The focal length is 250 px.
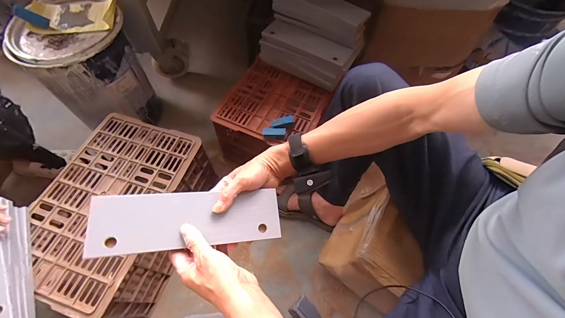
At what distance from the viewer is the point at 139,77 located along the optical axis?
2.761 ft

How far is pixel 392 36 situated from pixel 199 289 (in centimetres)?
88.9

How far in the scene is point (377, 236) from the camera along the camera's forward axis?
51.7cm

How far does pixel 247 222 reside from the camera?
0.406 metres

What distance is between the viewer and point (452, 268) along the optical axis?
41.6 cm

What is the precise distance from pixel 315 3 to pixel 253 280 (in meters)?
0.701

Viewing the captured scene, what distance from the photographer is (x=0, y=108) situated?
0.571m

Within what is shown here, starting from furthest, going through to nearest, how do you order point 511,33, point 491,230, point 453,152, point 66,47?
point 511,33 > point 66,47 > point 453,152 > point 491,230

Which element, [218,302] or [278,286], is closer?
[218,302]

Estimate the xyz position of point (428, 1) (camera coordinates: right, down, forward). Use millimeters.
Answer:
(512, -551, 883)

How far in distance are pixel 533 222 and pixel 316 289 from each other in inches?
23.62

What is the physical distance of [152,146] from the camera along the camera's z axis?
0.679 m

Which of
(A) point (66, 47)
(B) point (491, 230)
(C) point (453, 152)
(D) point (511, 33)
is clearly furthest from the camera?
(D) point (511, 33)

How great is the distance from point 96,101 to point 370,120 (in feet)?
2.581

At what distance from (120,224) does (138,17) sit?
763 mm

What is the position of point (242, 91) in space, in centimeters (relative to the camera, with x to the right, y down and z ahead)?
(-12.7, -21.4, 80.5)

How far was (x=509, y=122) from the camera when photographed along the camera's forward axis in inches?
9.89

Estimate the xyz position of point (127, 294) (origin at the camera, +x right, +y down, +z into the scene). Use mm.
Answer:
(-357, 313, 583)

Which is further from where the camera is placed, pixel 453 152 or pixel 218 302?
pixel 453 152

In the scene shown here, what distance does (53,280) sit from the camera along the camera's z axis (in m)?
0.513

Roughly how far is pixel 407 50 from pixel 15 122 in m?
1.154

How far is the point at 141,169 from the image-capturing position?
0.644 meters

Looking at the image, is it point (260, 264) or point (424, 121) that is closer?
point (424, 121)
